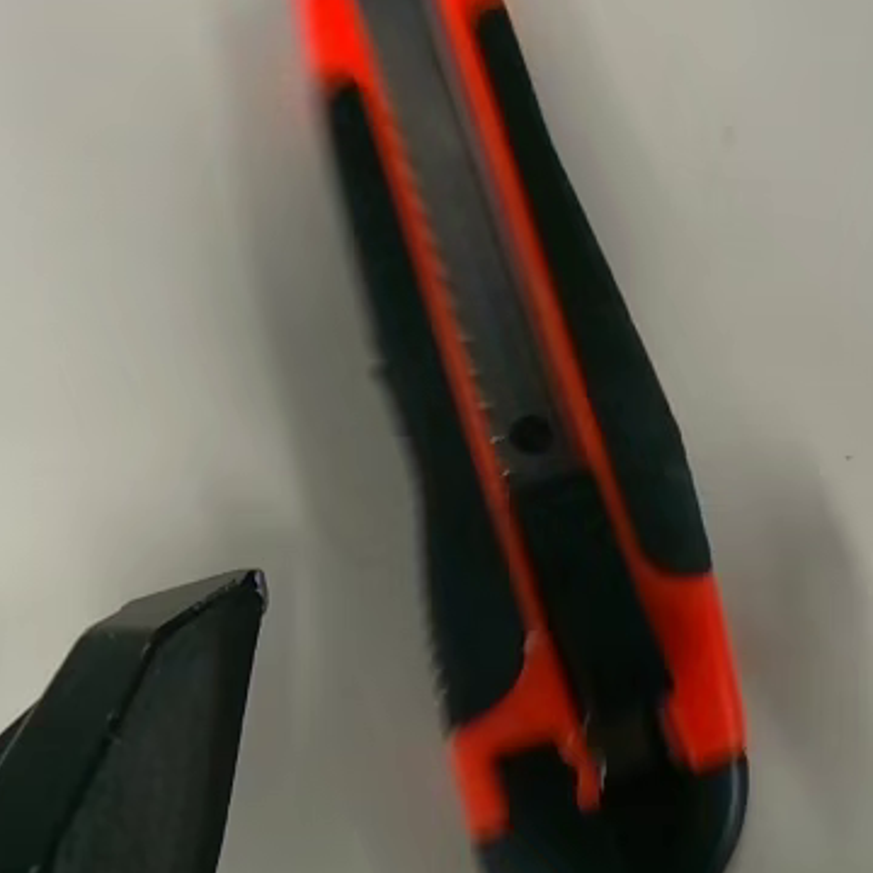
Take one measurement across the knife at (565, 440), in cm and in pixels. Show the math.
Physical size ~ 3.2 cm
Edge pixels: (418, 471), (672, 418)
Size in the image = sqrt((672 - 418)**2 + (471 - 418)**2) = 259 px
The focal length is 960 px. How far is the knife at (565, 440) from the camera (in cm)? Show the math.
Distance from the camera = focal length * physical size / size in the image = 960 * 3.2 / 259 = 11.9 cm
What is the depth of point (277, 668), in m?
0.121
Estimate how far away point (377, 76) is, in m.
0.126
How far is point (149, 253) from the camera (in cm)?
12.9
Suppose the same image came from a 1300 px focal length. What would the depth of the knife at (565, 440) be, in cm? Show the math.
Distance from the camera = focal length * physical size / size in the image = 1300 * 3.2 / 259 = 16.1 cm
